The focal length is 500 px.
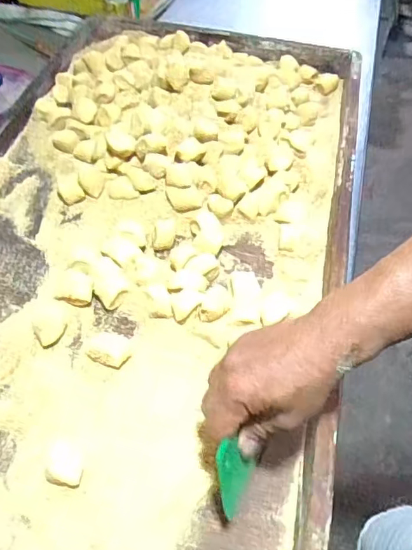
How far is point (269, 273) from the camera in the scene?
0.63 meters

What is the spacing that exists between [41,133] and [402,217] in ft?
4.72

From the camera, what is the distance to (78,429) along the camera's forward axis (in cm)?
49.7

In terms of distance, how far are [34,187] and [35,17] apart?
51.6 cm

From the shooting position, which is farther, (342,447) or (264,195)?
(342,447)

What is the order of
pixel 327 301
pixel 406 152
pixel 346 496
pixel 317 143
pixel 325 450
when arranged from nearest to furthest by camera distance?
pixel 327 301, pixel 325 450, pixel 317 143, pixel 346 496, pixel 406 152

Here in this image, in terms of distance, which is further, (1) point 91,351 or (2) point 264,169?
(2) point 264,169

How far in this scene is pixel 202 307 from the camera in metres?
0.57

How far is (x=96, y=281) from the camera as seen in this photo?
0.58 meters

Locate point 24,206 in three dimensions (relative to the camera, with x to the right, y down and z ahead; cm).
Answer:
(-25.1, -9.4, 67.8)

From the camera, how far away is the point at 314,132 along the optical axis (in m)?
0.78

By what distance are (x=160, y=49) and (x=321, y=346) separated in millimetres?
716

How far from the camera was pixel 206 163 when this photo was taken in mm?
679

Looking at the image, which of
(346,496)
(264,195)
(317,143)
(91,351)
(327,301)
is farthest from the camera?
(346,496)

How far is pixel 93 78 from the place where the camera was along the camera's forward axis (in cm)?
82.1

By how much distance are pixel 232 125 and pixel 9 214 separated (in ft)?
1.11

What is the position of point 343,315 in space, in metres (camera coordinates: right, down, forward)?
(0.106, 0.031, 0.388)

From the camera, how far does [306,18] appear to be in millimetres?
1258

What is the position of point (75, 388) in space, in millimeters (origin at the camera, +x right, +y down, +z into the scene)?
(-137, 119, 522)

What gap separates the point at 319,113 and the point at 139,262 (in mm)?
416

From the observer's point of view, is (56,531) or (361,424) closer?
(56,531)

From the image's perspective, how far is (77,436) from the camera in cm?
49.2

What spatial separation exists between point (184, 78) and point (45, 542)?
61.6cm
